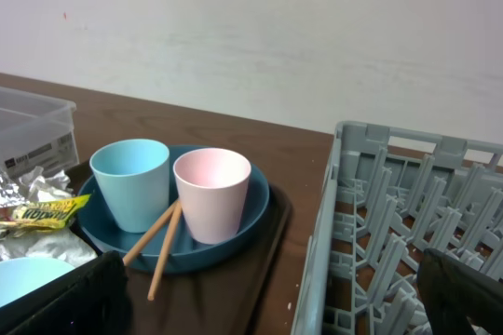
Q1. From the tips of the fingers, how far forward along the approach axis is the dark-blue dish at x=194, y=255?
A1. 13.7 centimetres more.

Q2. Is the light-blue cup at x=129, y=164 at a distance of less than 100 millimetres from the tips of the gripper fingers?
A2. no

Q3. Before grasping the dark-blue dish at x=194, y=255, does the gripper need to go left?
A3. yes

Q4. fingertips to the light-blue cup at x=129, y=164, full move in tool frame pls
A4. The gripper should go 15.0 centimetres left, 6.5 centimetres down and 23.0 centimetres forward.

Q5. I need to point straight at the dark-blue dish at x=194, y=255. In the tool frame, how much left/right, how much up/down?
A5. To line the gripper up with the dark-blue dish at x=194, y=255 in its own frame, it should move 6.3 centimetres left and 11.1 centimetres down.

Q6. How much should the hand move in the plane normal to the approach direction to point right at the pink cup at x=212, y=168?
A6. Aligning the claw with the pink cup at x=212, y=168 in the tool frame takes 5.7 centimetres left and 6.7 centimetres down.

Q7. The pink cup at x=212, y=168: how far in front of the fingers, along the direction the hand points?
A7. Roughly 22.5 centimetres ahead of the tips.

